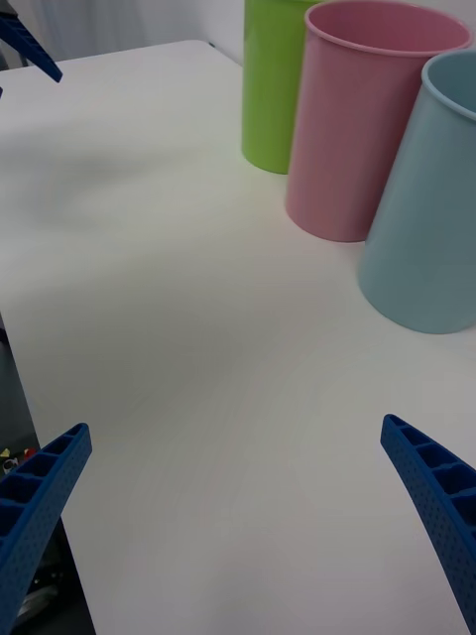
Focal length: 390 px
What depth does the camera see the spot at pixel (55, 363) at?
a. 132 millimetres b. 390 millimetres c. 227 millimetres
b. 390 millimetres
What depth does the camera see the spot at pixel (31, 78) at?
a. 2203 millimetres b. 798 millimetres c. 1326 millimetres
b. 798 millimetres
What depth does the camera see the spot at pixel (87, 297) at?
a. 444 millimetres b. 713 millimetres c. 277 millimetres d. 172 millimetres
a. 444 millimetres
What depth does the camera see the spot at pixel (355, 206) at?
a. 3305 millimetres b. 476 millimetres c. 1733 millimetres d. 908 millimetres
b. 476 millimetres
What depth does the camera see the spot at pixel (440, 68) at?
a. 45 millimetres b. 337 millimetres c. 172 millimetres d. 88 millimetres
b. 337 millimetres
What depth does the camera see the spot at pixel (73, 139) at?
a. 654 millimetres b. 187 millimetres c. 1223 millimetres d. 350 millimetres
a. 654 millimetres
